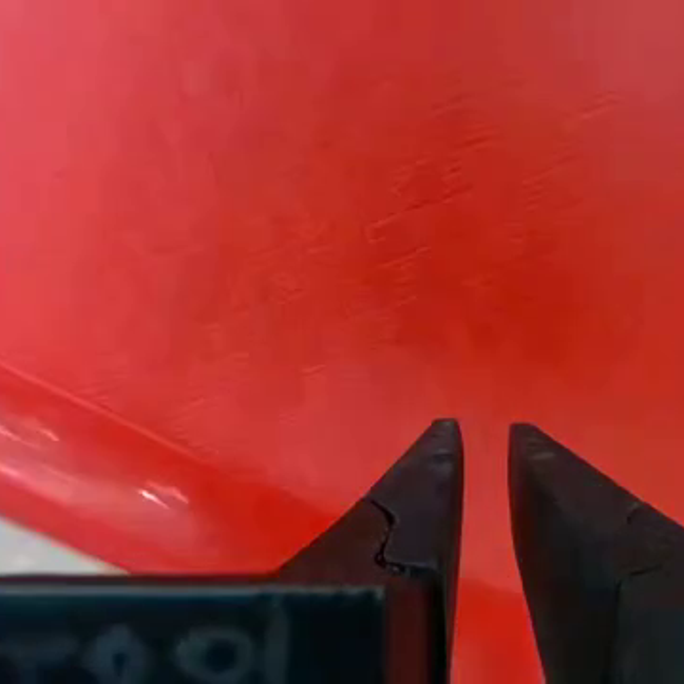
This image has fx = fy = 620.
Prompt: Check whether the tray seen at (392, 227) sits less than 1.3 inches away from the jaw tips.
Response: No

